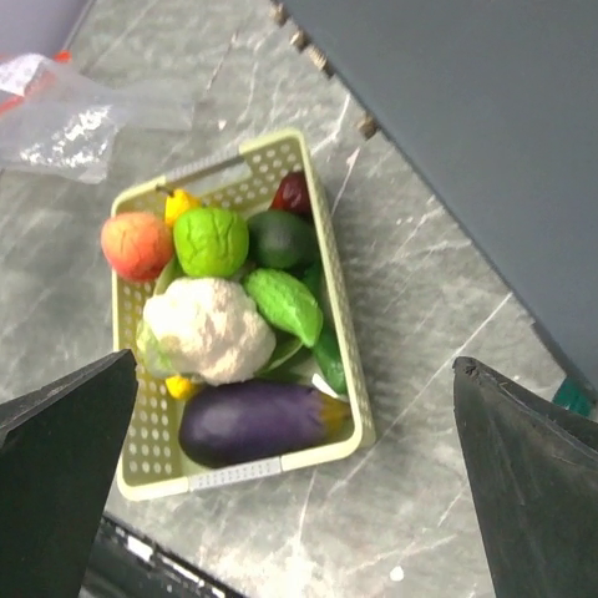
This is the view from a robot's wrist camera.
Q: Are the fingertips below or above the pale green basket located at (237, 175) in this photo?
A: Below.
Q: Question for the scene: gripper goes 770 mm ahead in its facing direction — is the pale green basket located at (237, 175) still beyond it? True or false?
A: False.
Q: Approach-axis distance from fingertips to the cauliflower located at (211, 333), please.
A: 16.7 cm.
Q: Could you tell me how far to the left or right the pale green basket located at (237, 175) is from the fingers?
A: Left 6.8 cm.
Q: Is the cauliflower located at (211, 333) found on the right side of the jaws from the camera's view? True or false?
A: False.
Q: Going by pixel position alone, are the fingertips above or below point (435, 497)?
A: Above.
